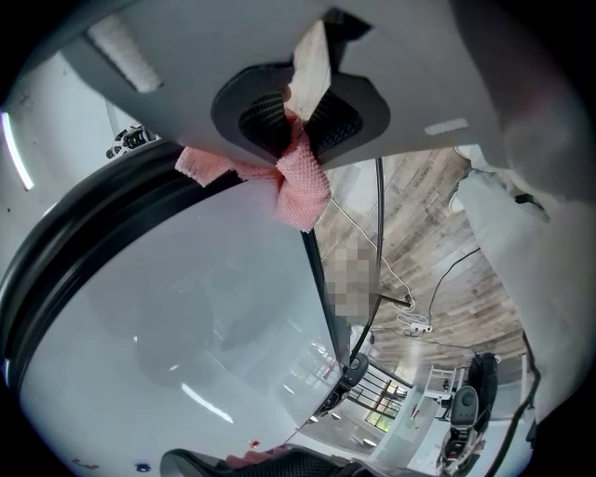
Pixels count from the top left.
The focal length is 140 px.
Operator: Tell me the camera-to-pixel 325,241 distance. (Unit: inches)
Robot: 53.3 in or so.
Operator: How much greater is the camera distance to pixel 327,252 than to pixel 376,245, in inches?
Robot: Pixel 327,252 is 15.7 in farther back.
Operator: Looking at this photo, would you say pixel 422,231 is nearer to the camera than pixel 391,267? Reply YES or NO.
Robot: YES
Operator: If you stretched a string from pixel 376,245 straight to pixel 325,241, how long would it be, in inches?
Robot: Roughly 19.0 in in a straight line.
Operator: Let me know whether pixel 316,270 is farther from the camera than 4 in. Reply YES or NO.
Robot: YES
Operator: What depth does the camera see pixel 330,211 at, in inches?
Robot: It's about 44.3 in away.
